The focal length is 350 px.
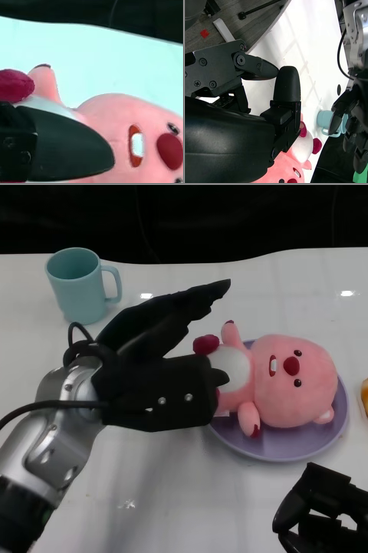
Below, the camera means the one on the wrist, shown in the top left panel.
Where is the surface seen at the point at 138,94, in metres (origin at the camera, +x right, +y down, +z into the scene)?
(0.059, 0.003, 0.467)

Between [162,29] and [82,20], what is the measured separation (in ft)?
0.706

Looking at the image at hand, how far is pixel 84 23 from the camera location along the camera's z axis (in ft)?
2.792

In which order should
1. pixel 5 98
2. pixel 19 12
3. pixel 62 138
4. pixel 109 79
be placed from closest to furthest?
pixel 62 138 < pixel 5 98 < pixel 109 79 < pixel 19 12

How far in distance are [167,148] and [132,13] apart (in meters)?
0.680

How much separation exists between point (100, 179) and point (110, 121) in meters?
0.039

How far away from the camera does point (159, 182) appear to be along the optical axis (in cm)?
22.3

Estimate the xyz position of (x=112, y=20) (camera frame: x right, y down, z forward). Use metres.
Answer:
(0.049, -0.175, 0.869)

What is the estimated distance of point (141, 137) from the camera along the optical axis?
0.760 ft

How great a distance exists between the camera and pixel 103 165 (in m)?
0.137

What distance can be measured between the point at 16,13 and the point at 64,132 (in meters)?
0.710

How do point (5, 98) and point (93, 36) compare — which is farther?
point (93, 36)

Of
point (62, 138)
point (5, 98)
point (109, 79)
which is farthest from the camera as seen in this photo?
point (109, 79)

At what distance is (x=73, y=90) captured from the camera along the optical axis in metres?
0.419

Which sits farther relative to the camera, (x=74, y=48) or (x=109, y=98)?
(x=74, y=48)

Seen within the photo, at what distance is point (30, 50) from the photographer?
448 millimetres

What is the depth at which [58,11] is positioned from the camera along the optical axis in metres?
0.812

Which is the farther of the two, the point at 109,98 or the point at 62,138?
the point at 109,98

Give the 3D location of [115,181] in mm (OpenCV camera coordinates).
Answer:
(14, 53, 217)

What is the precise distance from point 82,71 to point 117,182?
0.256 m

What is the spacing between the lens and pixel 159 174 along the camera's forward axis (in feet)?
0.735

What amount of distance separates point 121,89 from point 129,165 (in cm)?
24.5

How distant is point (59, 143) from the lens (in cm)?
11.5
